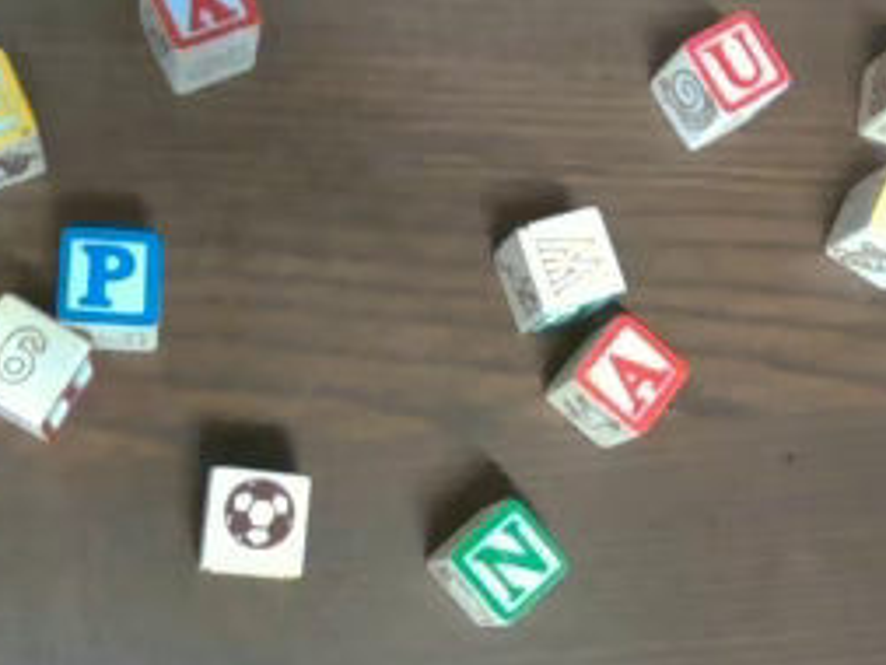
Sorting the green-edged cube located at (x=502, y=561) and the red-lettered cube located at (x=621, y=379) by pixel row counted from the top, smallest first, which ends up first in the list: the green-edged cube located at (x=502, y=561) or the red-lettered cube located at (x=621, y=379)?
The red-lettered cube.

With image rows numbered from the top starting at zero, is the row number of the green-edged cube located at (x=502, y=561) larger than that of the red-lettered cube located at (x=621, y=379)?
Yes.

